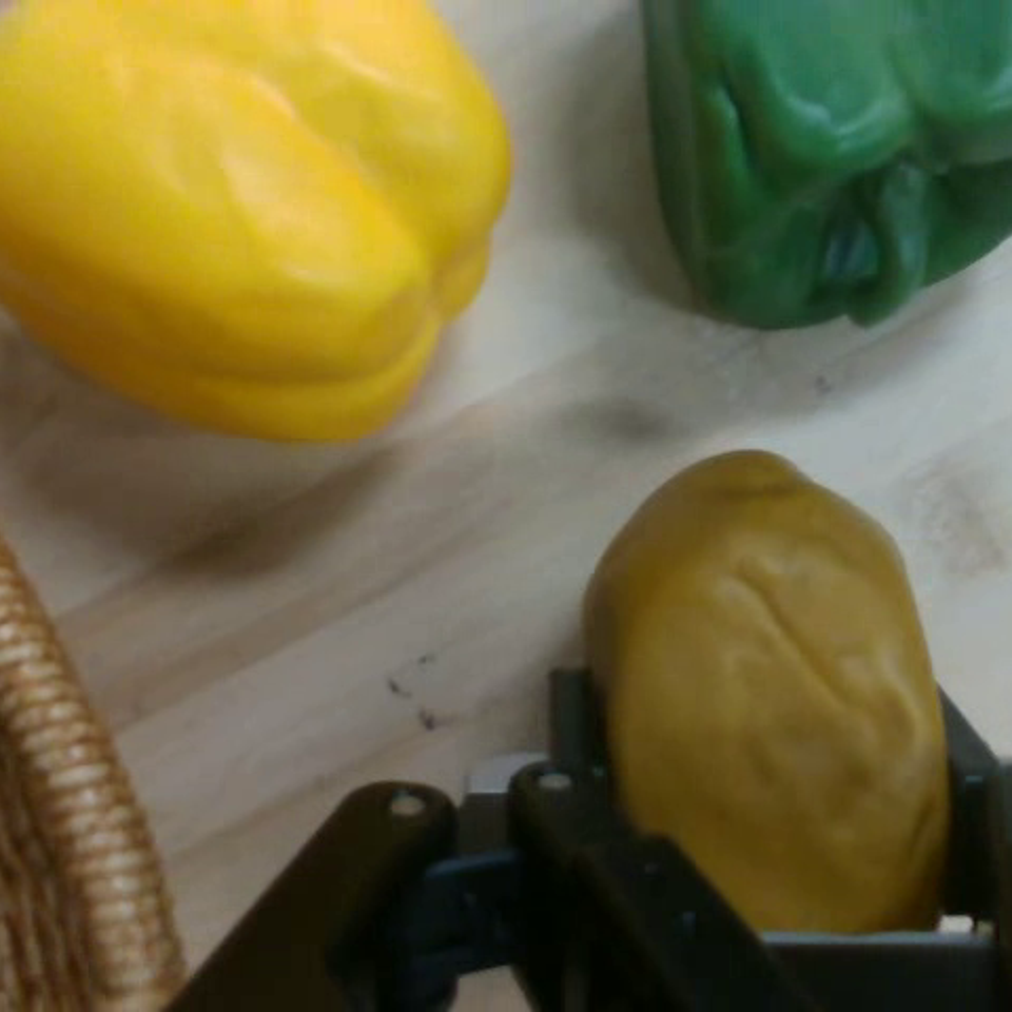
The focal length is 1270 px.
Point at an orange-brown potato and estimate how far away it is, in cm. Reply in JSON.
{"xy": [770, 673], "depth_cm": 15.3}
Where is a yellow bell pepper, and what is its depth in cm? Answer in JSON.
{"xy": [224, 201], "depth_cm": 17.0}
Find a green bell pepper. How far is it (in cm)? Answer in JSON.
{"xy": [878, 138], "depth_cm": 17.9}
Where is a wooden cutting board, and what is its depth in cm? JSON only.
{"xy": [485, 572], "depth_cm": 22.9}
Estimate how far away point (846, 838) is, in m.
0.14
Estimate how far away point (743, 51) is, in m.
0.18
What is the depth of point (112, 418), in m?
0.23
